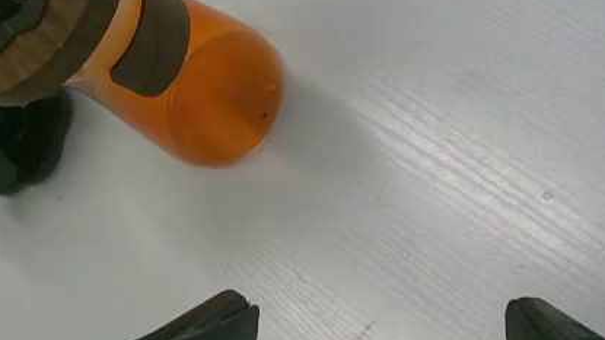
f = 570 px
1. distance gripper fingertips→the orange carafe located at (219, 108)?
Around 191 millimeters, I'd say.
